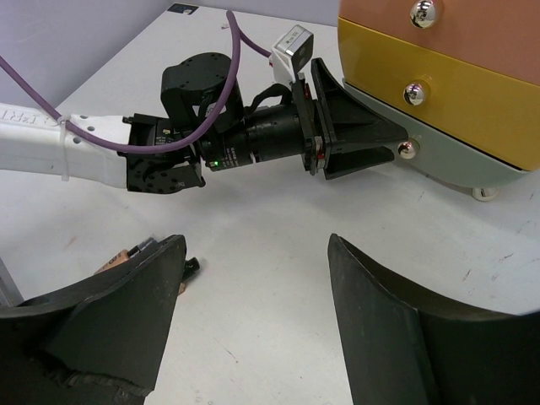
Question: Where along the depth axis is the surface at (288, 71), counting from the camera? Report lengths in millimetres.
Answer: 346 millimetres

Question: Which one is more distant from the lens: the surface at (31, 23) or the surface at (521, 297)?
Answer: The surface at (31, 23)

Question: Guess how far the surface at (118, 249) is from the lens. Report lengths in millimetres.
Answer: 495 millimetres

